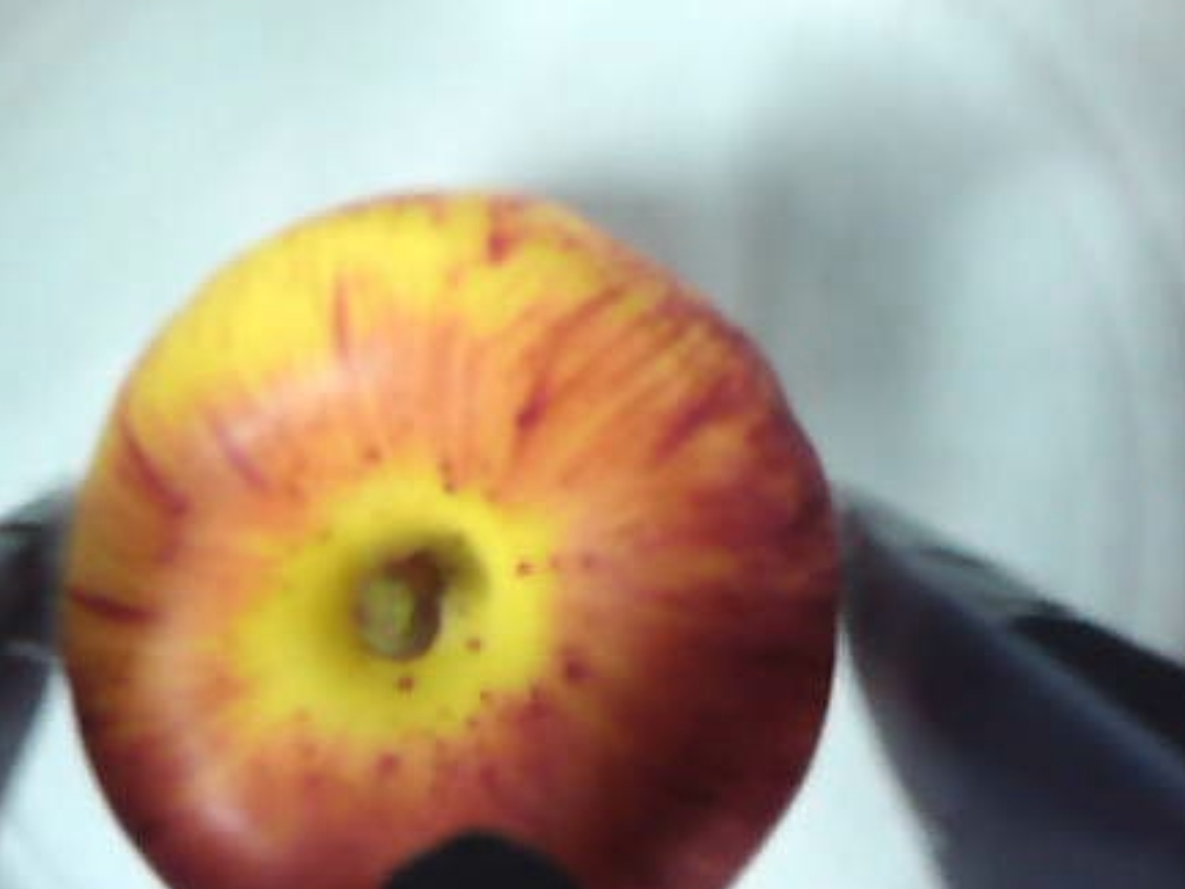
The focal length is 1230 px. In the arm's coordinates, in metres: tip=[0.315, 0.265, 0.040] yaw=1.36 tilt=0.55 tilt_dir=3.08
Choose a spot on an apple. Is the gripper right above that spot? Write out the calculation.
Apple: at (451, 709)
Spot straight below the gripper: (457, 517)
Gap right in the picture ≈ 0.003 m
Gap up in the picture ≈ -0.014 m
Picture right, in the arm's axes = (cos(yaw), sin(yaw)) = (cos(1.36), sin(1.36)) = (0.209, 0.978)
Picture up, in the arm's axes = (-sin(yaw), cos(yaw)) = (-0.978, 0.209)
Move = gap right × picture right + gap up × picture up = 0.003 × (0.209, 0.978) + (-0.014) × (-0.978, 0.209) = (0.014, 0.000) m
Target = tip + move = (0.315, 0.265) + (0.014, 0.000) = (0.329, 0.265) m
Length of the move = √(0.014² + 0.000²) = 0.014 m
Lined up (within 0.02 m)? 0.014 < 0.02, so yes
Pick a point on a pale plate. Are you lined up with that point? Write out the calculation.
Pale plate: at (931, 119)
Spot straight below the gripper: (457, 517)
Gap right in the picture ≈ 0.060 m
Gap up in the picture ≈ 0.052 m
Picture right, in the arm's axes = (cos(yaw), sin(yaw)) = (cos(1.36), sin(1.36)) = (0.209, 0.978)
Picture up, in the arm's axes = (-sin(yaw), cos(yaw)) = (-0.978, 0.209)
Move = gap right × picture right + gap up × picture up = 0.060 × (0.209, 0.978) + 0.052 × (-0.978, 0.209) = (-0.038, 0.070) m
Target = tip + move = (0.315, 0.265) + (-0.038, 0.070) = (0.277, 0.335) m
Length of the move = √((-0.038)² + 0.070²) = 0.080 m
Lined up (within 0.02 m)? 0.080 ≥ 0.02, so no
